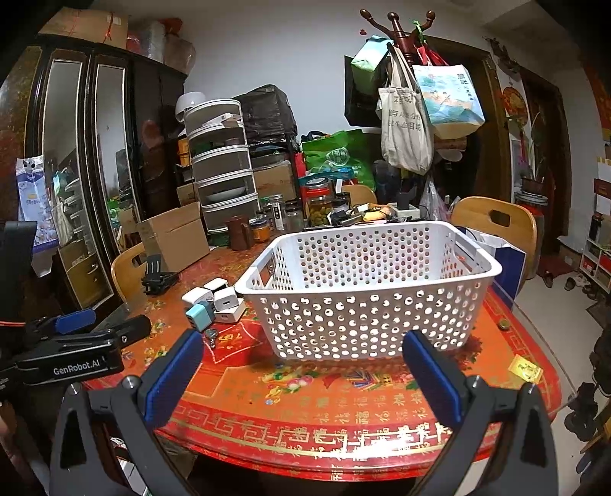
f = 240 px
Question: Camera distance of point x=173, y=335? Round it.
Answer: About 16 inches.

Question: Check: point x=319, y=133 nearer than 80 inches to camera? Reply YES or NO.
Answer: YES.

Question: I want the one farther from the camera, point x=167, y=155 or point x=366, y=105.
Answer: Point x=167, y=155.

Question: how far between point x=167, y=155 and point x=372, y=230
Round it.
Answer: About 57 inches.

Question: I want to know how far point x=320, y=409 is from the camera. Round it.
Answer: About 9 inches.

Question: Give me the range from the camera to point x=372, y=230. Round it.
Answer: About 15 inches.

Question: Camera distance of point x=238, y=362? Round it.
Answer: About 13 inches.

